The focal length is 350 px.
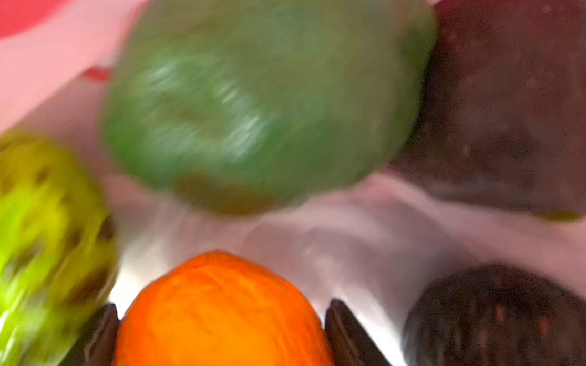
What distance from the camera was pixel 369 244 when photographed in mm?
142

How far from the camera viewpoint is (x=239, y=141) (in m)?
0.07

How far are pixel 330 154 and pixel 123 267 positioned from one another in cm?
9.4

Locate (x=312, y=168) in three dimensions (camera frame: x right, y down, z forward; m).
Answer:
(0.004, -0.004, 0.083)

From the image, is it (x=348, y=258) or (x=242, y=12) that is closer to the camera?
(x=242, y=12)

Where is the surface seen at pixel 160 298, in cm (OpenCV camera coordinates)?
(-2.9, 2.3, 7.6)

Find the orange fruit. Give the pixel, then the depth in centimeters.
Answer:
[223, 362], 7.0 centimeters

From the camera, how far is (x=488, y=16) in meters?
0.09

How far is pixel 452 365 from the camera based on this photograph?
116 mm

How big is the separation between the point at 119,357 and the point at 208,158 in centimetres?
4.3

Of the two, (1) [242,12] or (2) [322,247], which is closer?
(1) [242,12]

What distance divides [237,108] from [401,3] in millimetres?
51

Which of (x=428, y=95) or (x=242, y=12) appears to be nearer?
(x=242, y=12)

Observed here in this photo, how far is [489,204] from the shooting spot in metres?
0.10

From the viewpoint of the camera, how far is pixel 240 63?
0.07m

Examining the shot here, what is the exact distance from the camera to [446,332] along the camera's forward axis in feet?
0.39

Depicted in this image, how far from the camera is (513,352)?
111 mm
